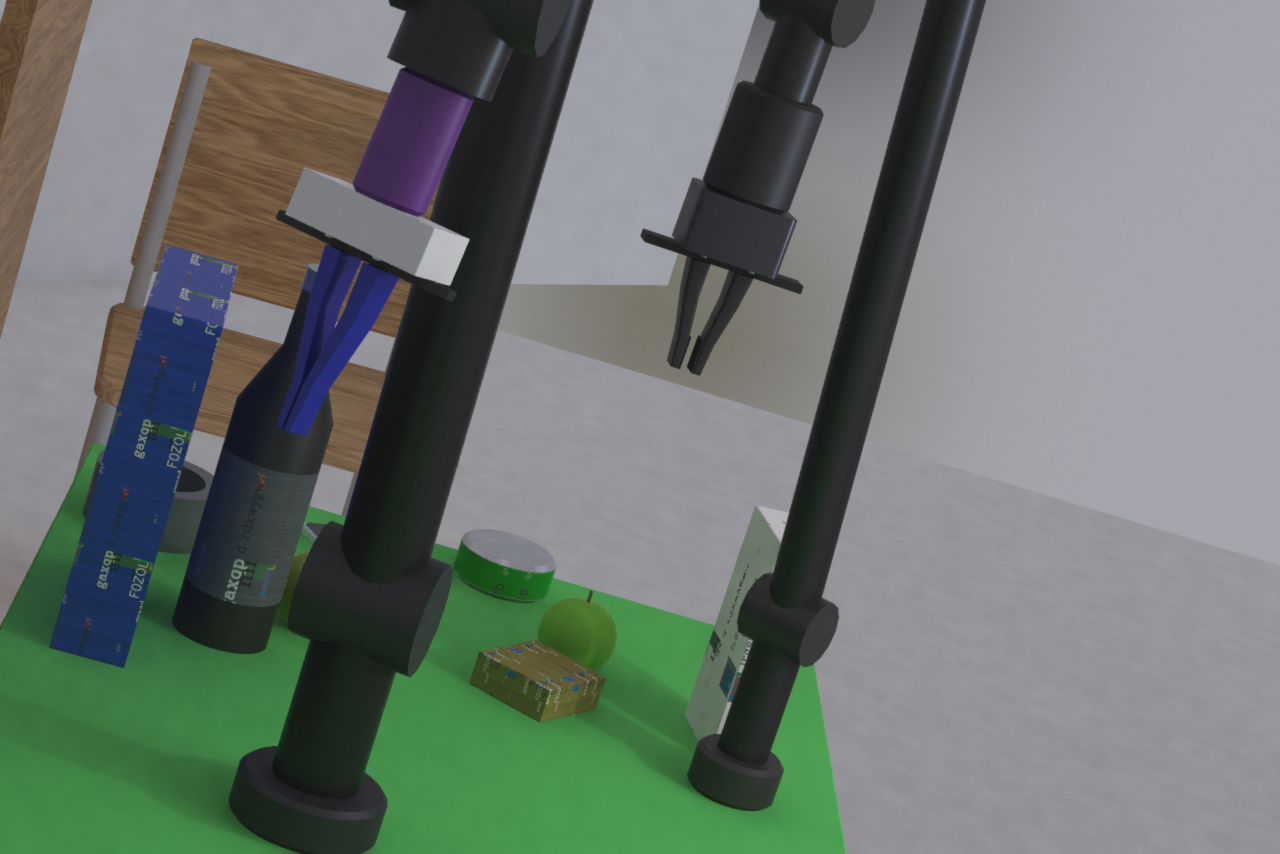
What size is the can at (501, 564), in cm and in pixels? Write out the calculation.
Actual size ~ 8.3 cm
Edges: (458, 551), (551, 580)
Apparent size = sqrt((551 - 458)**2 + (580 - 551)**2) = 97 px
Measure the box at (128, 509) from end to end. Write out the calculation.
Actual size ~ 31.8 cm
Edges: (87, 657), (201, 255)
Apparent size = sqrt((201 - 87)**2 + (657 - 255)**2) = 418 px
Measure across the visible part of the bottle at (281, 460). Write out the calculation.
Actual size ~ 7.5 cm
Edges: (223, 443), (318, 471)
Apparent size = sqrt((318 - 223)**2 + (471 - 443)**2) = 99 px
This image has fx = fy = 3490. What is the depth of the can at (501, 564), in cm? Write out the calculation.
Distance from the camera = focal length * actual size / apparent size = 3490 * 8.3 / 97 = 298.6 cm
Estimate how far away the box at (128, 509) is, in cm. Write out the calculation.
Distance from the camera = focal length * actual size / apparent size = 3490 * 31.8 / 418 = 265.5 cm
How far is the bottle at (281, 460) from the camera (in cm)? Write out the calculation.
Distance from the camera = focal length * actual size / apparent size = 3490 * 7.5 / 99 = 264.4 cm
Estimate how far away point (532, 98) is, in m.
2.194
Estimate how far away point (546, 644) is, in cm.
283.4
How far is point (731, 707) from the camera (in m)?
2.684
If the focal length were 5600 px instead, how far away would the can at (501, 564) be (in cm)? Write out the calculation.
Distance from the camera = focal length * actual size / apparent size = 5600 * 8.3 / 97 = 479.2 cm
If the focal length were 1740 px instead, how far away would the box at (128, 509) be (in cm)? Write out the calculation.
Distance from the camera = focal length * actual size / apparent size = 1740 * 31.8 / 418 = 132.4 cm
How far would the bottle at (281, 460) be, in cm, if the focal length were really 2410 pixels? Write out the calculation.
Distance from the camera = focal length * actual size / apparent size = 2410 * 7.5 / 99 = 182.6 cm
